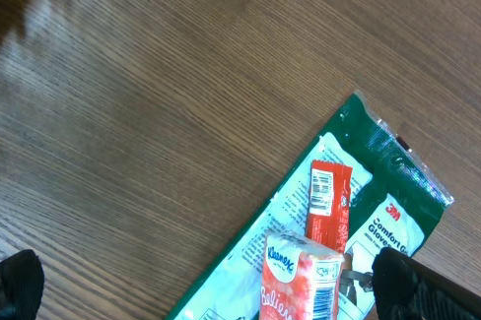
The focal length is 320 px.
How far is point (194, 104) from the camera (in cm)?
23.5
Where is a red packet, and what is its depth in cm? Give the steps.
Position in the image: (330, 191)
Endpoints: (310, 205), (348, 208)
Apparent size = sqrt((348 - 310)**2 + (208 - 205)**2) = 38 px
Actual size ~ 2.8 cm
Distance from the camera = focal length * actual size / apparent size = 320 * 2.8 / 38 = 23.6 cm
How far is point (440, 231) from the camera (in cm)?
28.3
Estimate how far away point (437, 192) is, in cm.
27.6
